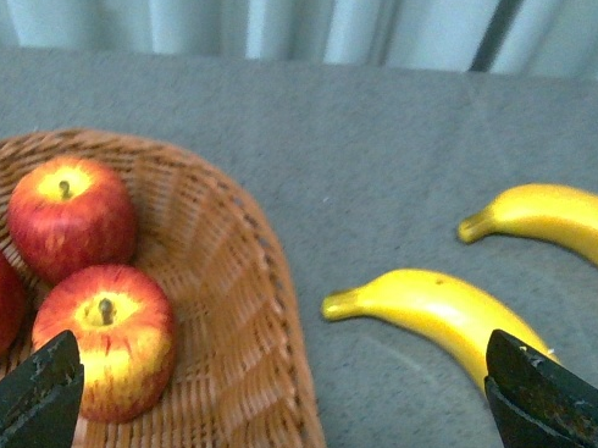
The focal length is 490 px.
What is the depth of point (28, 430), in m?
0.075
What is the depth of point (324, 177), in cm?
39.5
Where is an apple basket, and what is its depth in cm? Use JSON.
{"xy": [228, 447], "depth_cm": 23.7}
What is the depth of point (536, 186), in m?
0.355
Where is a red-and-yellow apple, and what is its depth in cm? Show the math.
Pixel: (72, 213)
Edge pixels: (11, 233), (130, 198)
Apparent size = √((130 − 11)² + (233 − 198)²) = 124 px
Real size ≈ 6.4 cm
Distance = focal length × real size / apparent size = 490 × 6.4 / 124 = 25.3 cm
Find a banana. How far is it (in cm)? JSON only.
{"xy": [443, 308], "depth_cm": 28.0}
